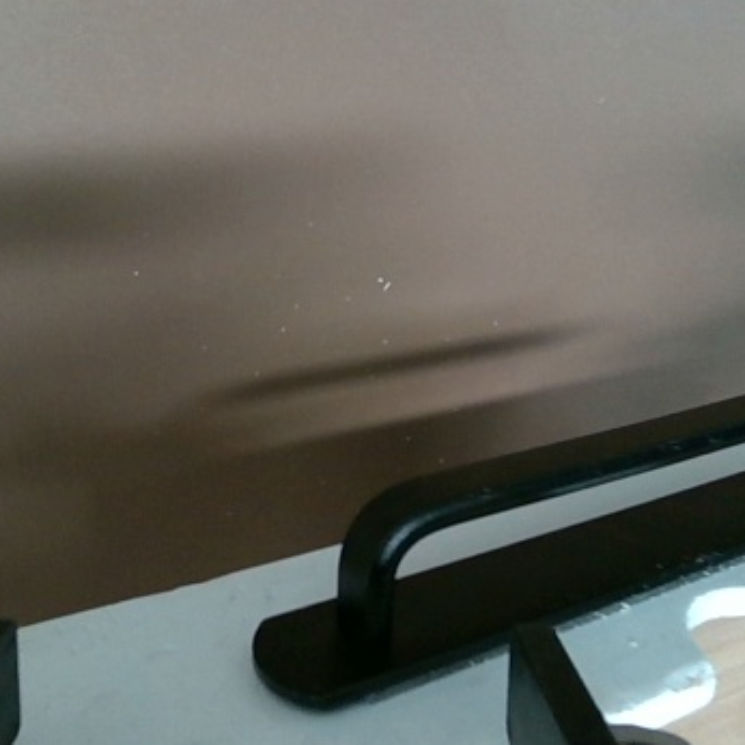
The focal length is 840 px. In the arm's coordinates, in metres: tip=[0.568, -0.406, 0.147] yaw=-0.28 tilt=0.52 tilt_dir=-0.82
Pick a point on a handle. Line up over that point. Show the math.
Handle: pixel (593, 511)
Spot straight below the gripper: (93, 369)
Offset right in the picture ≈ 0.107 m
Offset up in the picture ≈ -0.014 m
Picture right, in the arm's axes = (cos(yaw), sin(yaw)) = (cos(-0.28), sin(-0.28)) = (0.961, -0.276)
Picture up, in the arm's axes = (-sin(yaw), cos(yaw)) = (0.276, 0.961)
Move = offset right * picture right + offset up * picture up = 0.107 * (0.961, -0.276) + (-0.014) * (0.276, 0.961) = (0.099, -0.043) m
New position = tip + move = (0.568, -0.406) + (0.099, -0.043) = (0.667, -0.449) m
Length of the move = sqrt(0.099^2 + (-0.043)^2) = 0.108 m
Lined up already (within 0.02 m)? 0.108 >= 0.02, so no
